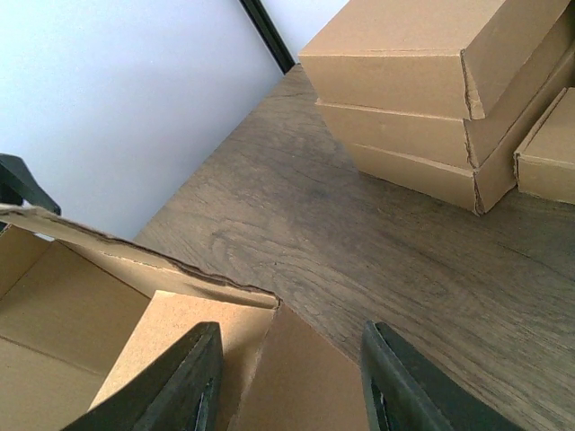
camera-to-surface at 368,57 distance	0.300 meters
the surface at 176,237 observed depth	0.631 meters
far object the surface at 174,92 vs the surface at 516,317	the surface at 174,92
depth reading for the surface at 185,396	0.073 meters
the surface at 194,100 z distance from camera	0.770 meters
the surface at 246,83 distance from viewpoint	0.834 meters
